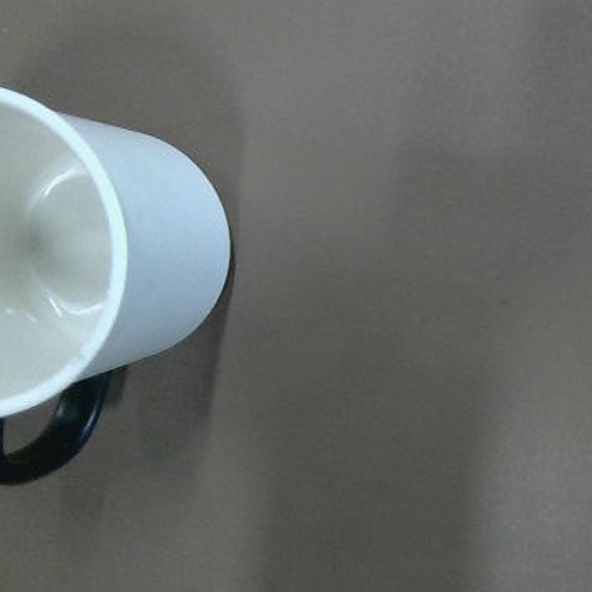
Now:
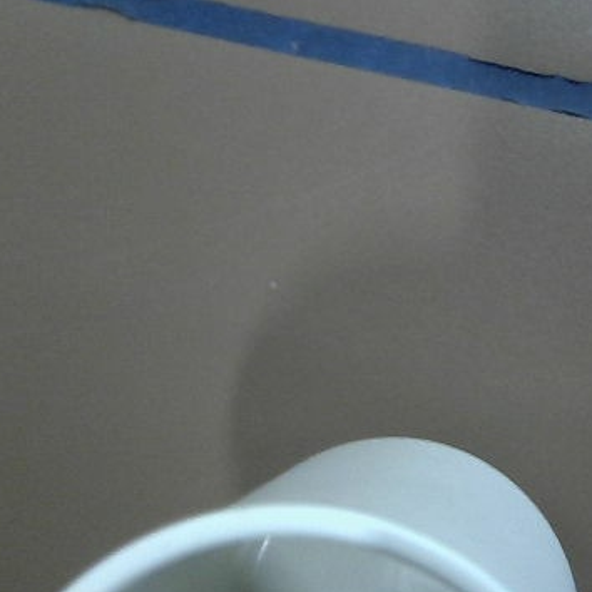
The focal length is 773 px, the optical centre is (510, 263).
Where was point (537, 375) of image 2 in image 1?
[181, 77]
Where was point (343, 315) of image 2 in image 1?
[53, 46]
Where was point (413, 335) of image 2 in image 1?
[99, 56]
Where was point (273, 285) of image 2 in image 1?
[6, 29]
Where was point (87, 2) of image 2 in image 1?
out of view
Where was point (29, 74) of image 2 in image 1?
out of view
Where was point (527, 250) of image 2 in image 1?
out of view
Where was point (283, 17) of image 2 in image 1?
out of view
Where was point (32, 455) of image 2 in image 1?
out of view
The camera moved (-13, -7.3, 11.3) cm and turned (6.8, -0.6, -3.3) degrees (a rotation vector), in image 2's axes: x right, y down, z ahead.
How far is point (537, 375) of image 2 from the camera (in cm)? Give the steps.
Same point in image 1: (181, 77)
Lens distortion: small
With the camera's turn undone = (181, 77) rotated by (-6.8, 0.6, 3.3) degrees = (206, 155)
Parallax in x = 206 − 537 = -331 px
Pixels from centre = 206 − 510 = -304 px
Depth = (focal length × move right − pixels from centre × move ahead) / parallax = (773 × (-13) − (-304) × 11.3) / (-331) = (-10049 − (-3435.2)) / (-331) = -6613.8 / (-331) = 20.0 cm
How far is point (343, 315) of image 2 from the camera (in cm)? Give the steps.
Same point in image 1: (53, 46)
Lens distortion: small
With the camera's turn undone = (53, 46) rotated by (-6.8, 0.6, 3.3) degrees = (86, 119)
Parallax in x = 86 − 343 = -257 px
Pixels from centre = 86 − 510 = -424 px
Depth = (focal length × move right − pixels from centre × move ahead) / parallax = (773 × (-13) − (-424) × 11.3) / (-257) = (-10049 − (-4791.2)) / (-257) = -5257.8 / (-257) = 20.5 cm
